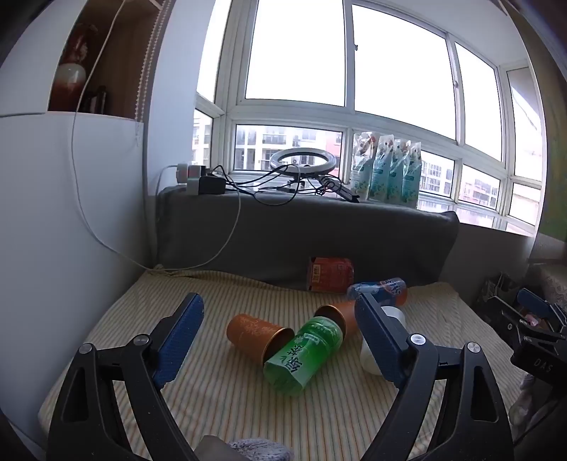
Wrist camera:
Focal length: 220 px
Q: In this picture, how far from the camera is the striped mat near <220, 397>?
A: ~8.6 inches
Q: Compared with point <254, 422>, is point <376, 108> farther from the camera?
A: yes
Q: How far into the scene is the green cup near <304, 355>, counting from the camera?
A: ~9.4 inches
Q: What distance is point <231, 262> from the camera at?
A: ~20.5 inches
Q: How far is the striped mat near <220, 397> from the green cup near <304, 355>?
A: ~4.9 inches
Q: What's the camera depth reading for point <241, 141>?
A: ~48.0 inches
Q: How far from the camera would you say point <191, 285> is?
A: ~18.3 inches
